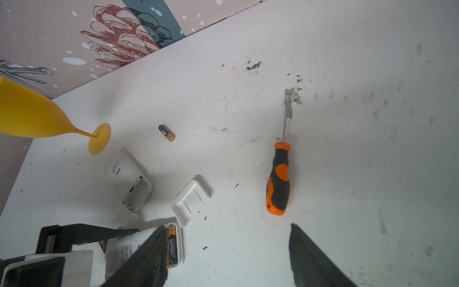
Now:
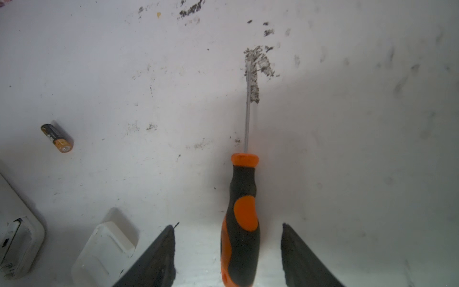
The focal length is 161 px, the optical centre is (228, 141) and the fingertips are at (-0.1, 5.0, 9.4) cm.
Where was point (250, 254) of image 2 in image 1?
[284, 192]
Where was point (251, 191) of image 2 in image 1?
[285, 162]
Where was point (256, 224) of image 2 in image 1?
[287, 179]
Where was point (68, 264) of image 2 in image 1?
[166, 206]
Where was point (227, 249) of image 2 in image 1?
[271, 189]
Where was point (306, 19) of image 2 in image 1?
[322, 74]
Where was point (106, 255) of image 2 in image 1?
[190, 201]
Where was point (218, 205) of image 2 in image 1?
[264, 174]
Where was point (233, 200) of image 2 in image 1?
[275, 165]
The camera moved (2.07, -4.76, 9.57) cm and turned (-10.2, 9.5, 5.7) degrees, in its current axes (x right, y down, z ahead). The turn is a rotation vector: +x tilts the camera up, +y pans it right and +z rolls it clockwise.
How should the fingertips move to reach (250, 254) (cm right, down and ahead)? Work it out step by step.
In image 1: (284, 192)
Lens distortion: small
Corrected for the turn = (284, 192) rotated by (10.2, -9.5, -5.7) degrees = (257, 156)
Disparity in y = 156 - 254 = -98 px
Pixels from centre = 156 - 141 = 15 px
Depth = (focal length * move down - pixels from centre * move ahead) / disparity = (161 * (-4.76) - 15 * 9.57) / (-98) = (-766.36 - 143.55) / (-98) = -909.91 / (-98) = 9.3 cm
Right of the camera ~ 1.3 cm
Down from the camera ~ 6.1 cm
Offset = (right, down, depth) - fingertips = (1.3, 6.1, 9.3) - (-0.1, 5.0, 9.4) = (1.4, 1.1, -0.1) cm
If I closed now, would that point be between the fingertips? yes
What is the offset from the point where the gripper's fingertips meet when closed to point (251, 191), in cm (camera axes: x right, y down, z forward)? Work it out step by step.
In image 1: (285, 162)
Lens distortion: small
Corrected for the turn = (285, 162) rotated by (10.2, -9.5, -5.7) degrees = (256, 129)
Disparity in y = 129 - 191 = -62 px
Pixels from centre = 129 - 141 = -12 px
Depth = (focal length * move down - pixels from centre * move ahead) / disparity = (161 * (-4.76) - (-12) * 9.57) / (-62) = (-766.36 - (-114.84)) / (-62) = -651.52 / (-62) = 10.5 cm
Right of the camera ~ 1.5 cm
Down from the camera ~ 3.1 cm
Offset = (right, down, depth) - fingertips = (1.5, 3.1, 10.5) - (-0.1, 5.0, 9.4) = (1.6, -1.9, 1.1) cm
If I closed now, would that point be between the fingertips? no
